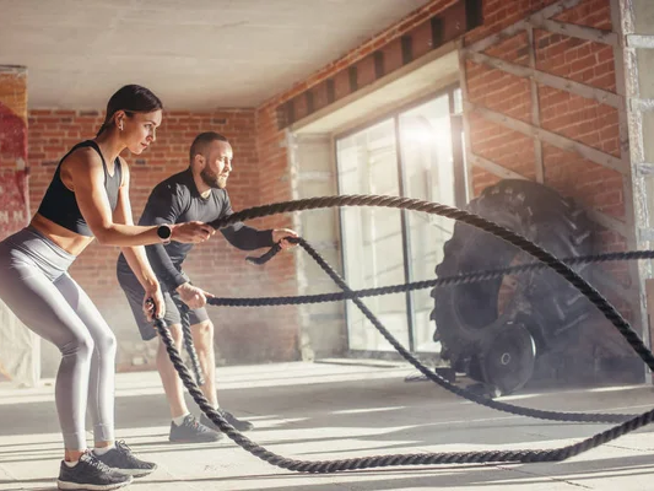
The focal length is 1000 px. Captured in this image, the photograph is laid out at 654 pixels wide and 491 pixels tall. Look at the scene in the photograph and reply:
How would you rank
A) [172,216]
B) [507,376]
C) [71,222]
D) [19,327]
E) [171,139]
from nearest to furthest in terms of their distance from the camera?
[71,222] → [172,216] → [507,376] → [19,327] → [171,139]

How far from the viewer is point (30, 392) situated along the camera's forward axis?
8613mm

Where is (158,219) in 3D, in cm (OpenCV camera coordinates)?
(-78, -12, 459)

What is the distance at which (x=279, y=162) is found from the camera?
1144 centimetres

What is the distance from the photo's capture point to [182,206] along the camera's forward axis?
4.67m

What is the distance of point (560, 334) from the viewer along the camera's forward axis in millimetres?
6354

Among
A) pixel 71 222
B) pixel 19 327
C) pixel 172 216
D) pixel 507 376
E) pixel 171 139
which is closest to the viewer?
pixel 71 222

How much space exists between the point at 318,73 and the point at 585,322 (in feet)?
15.8

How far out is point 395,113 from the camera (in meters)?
9.89

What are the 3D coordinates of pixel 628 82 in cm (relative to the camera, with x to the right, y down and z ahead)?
(187, -100, 619)

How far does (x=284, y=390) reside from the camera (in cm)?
752

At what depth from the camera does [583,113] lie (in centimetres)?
655

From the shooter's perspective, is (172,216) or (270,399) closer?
(172,216)

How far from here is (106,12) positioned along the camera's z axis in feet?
25.7

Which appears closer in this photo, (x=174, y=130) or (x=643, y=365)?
(x=643, y=365)

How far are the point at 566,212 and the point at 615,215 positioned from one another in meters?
0.30

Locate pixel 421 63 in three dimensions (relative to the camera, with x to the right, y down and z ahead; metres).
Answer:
(0.79, -1.53, 8.36)

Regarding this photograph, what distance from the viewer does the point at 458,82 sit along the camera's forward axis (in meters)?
8.68

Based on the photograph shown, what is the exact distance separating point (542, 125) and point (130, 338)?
604cm

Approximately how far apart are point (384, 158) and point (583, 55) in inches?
155

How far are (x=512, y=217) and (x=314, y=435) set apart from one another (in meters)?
2.45

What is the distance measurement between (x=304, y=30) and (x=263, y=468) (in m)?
5.63
